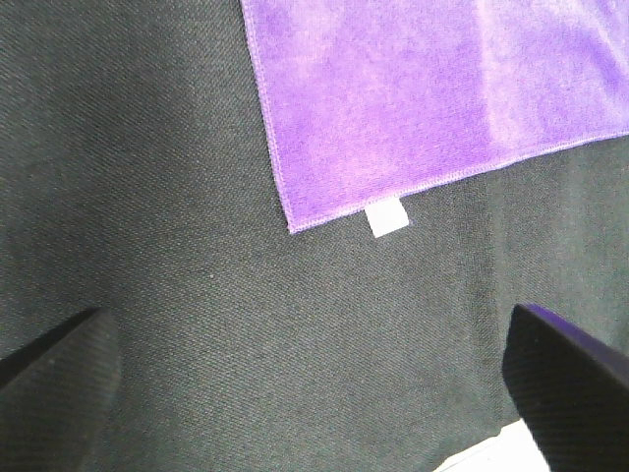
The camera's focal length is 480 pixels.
(1) How far would I have to move to get from the spot at pixel (470,235) to the spot at pixel (218,451) in a straight line?
A. 127.3 centimeters B. 39.1 centimeters C. 21.7 centimeters D. 70.6 centimeters
Solution: C.
(2) Checking: how far is the spot at pixel (218,451) from my camera right now?
A. 60.3 centimeters B. 27.9 centimeters
Solution: B.
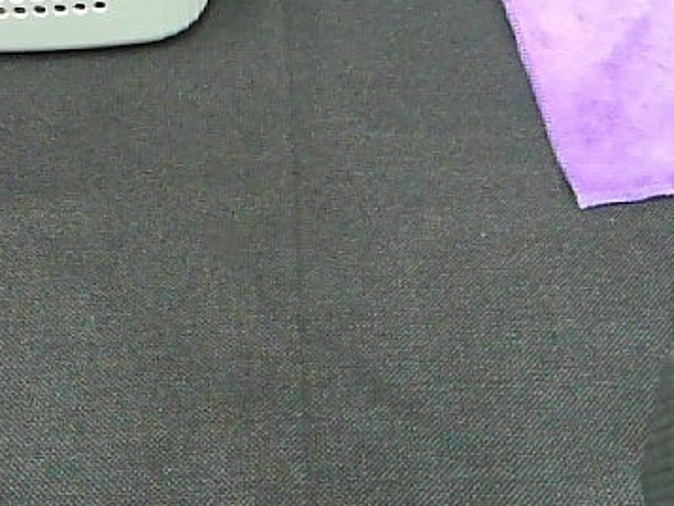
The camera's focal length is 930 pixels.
(3) How far would I have to move to get from the spot at pixel (134,323) to the spot at pixel (486,276) in a straight line?
A. 14.9 centimeters B. 32.6 centimeters C. 71.5 centimeters D. 156.9 centimeters
Solution: A.
(4) Checking: how far is the spot at pixel (295,333) from my camera right now?
A. 64.6 centimeters B. 22.3 centimeters C. 37.9 centimeters D. 13.1 centimeters
Solution: C.
